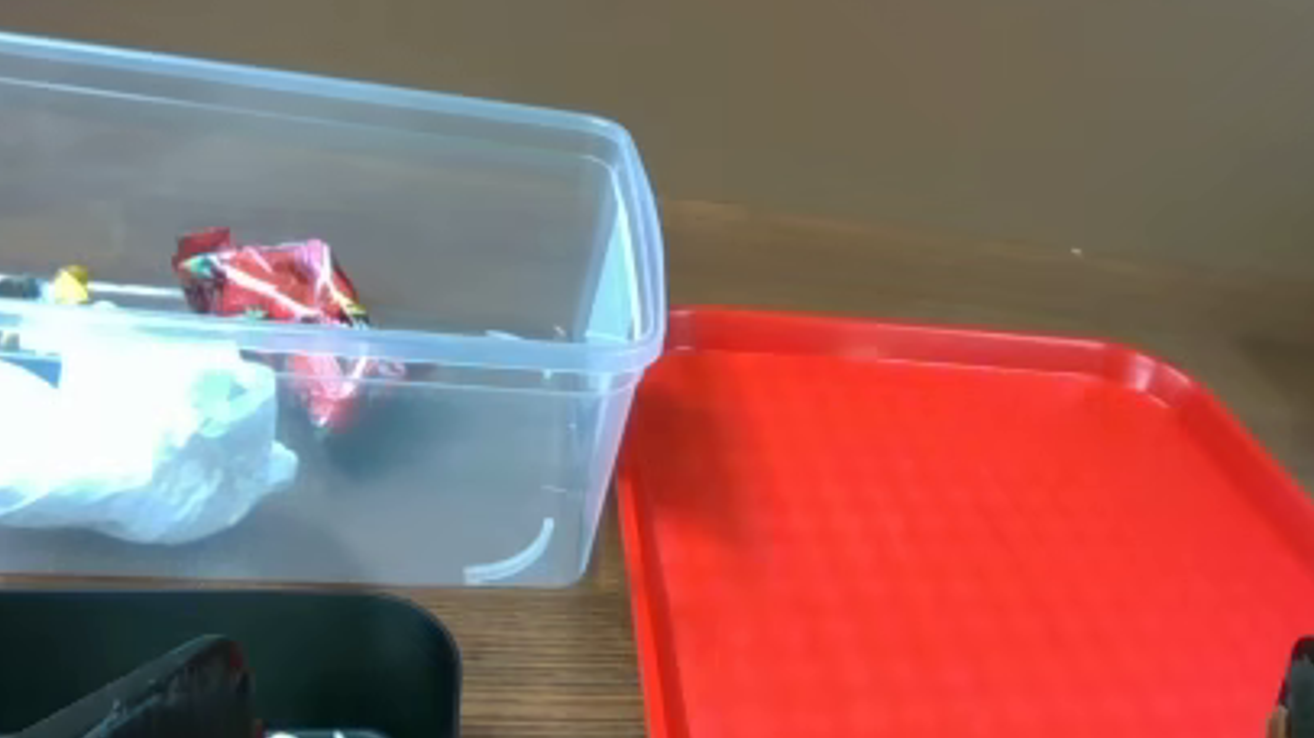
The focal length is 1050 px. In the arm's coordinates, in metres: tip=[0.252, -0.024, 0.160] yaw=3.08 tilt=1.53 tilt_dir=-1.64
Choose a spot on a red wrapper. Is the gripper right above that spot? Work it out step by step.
Red wrapper: at (279, 283)
Spot straight below the gripper: below the image
Error right in the image ≈ -0.160 m
Error up in the image ≈ 0.280 m
Image right, in the arm's axes = (cos(yaw), sin(yaw)) = (cos(3.08), sin(3.08)) = (-0.998, 0.062)
Image up, in the arm's axes = (-sin(yaw), cos(yaw)) = (-0.062, -0.998)
Move = error right * image right + error up * image up = -0.160 * (-0.998, 0.062) + 0.280 * (-0.062, -0.998) = (0.142, -0.289) m
New position = tip + move = (0.252, -0.024) + (0.142, -0.289) = (0.394, -0.313) m
Length of the move = sqrt(0.142^2 + (-0.289)^2) = 0.322 m
Lined up (within 0.02 m)? 0.322 >= 0.02, so no
